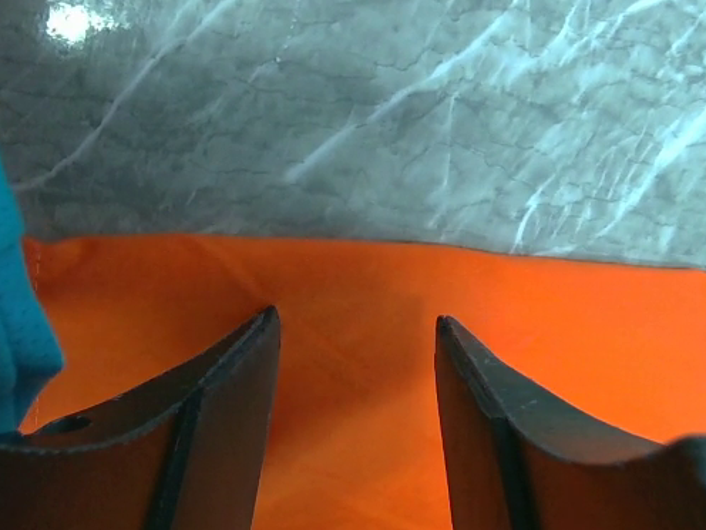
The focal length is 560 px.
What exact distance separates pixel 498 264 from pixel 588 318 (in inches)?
1.84

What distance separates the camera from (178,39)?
0.440 feet

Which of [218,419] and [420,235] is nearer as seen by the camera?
[218,419]

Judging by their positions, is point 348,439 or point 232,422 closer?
point 232,422

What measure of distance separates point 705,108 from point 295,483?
0.200 metres

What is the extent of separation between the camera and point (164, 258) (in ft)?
0.475

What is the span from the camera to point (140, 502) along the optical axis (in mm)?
67

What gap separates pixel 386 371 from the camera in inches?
6.98

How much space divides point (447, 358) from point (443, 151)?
73 millimetres

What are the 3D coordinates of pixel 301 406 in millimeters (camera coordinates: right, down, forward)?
(-15, 43, 169)

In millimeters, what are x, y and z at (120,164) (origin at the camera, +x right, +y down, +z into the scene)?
(-57, -24, 138)

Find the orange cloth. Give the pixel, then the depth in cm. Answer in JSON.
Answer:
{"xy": [565, 344], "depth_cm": 20.3}

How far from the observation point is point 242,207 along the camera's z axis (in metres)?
0.151

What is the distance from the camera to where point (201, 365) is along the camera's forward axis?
106mm

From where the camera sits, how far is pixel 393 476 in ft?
0.620

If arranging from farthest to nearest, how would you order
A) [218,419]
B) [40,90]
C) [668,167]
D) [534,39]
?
[668,167] > [534,39] > [40,90] > [218,419]

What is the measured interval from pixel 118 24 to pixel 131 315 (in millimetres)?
69

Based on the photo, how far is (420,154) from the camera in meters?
0.166
